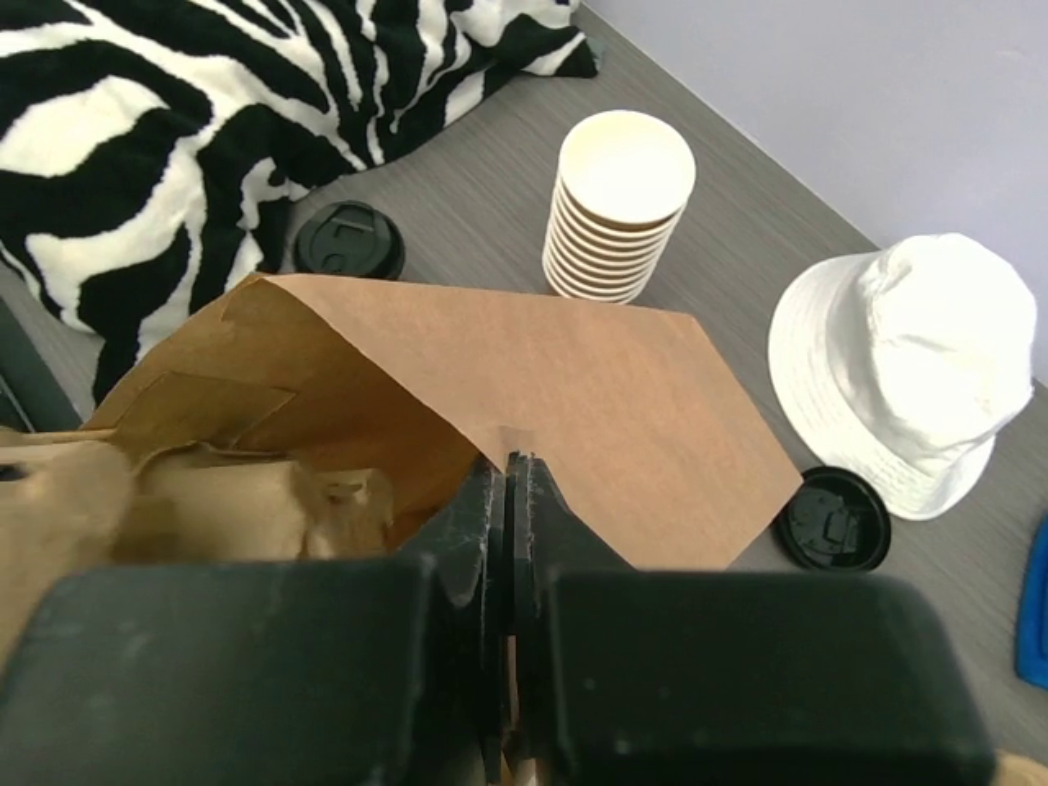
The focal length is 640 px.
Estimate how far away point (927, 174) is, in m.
0.58
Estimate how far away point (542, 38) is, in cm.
69.2
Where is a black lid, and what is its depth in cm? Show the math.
Location: (351, 238)
Edges: (299, 235), (402, 242)
Apparent size = √((402 - 299)² + (242 - 235)²) = 103 px
Actual size ≈ 7.9 cm
Distance from the camera = focal length · actual size / apparent size = 640 · 7.9 / 103 = 49.1 cm
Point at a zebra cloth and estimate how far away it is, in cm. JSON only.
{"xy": [169, 123], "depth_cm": 48.7}
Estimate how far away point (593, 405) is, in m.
0.19
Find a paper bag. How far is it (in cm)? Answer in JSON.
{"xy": [601, 388], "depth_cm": 19.9}
